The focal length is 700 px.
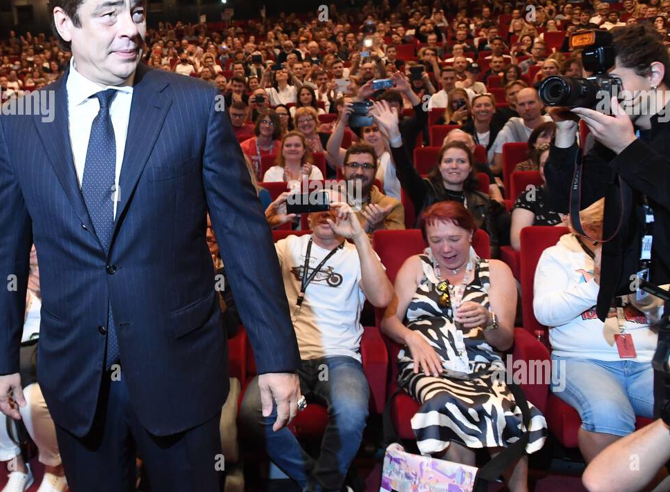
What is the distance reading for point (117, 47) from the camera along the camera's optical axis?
108 cm

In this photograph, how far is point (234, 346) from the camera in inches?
89.6

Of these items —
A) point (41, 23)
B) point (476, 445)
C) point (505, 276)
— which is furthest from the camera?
point (41, 23)

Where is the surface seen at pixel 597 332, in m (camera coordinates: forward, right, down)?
(2.14, 0.79, 0.26)

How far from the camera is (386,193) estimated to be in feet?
12.1

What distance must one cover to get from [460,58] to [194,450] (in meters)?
5.57

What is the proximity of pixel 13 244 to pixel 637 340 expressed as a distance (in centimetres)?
175

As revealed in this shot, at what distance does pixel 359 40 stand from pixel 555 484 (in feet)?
23.5

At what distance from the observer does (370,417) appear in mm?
2395

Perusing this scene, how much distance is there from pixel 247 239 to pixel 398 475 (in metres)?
0.99

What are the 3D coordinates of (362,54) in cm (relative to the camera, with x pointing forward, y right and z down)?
(582, 23, -161)

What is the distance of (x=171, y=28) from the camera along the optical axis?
1230 cm

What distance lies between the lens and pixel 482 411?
1.93 m

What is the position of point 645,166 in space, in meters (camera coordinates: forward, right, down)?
(1.26, 0.55, -0.14)

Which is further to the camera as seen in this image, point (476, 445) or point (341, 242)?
point (341, 242)

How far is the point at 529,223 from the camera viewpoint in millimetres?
2925

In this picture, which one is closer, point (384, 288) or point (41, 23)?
point (384, 288)

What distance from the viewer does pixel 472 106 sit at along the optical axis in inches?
181

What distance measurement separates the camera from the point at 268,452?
206cm

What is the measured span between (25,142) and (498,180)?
328cm

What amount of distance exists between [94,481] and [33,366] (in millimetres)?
1240

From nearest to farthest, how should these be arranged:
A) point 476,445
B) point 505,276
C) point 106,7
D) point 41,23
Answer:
point 106,7 → point 476,445 → point 505,276 → point 41,23
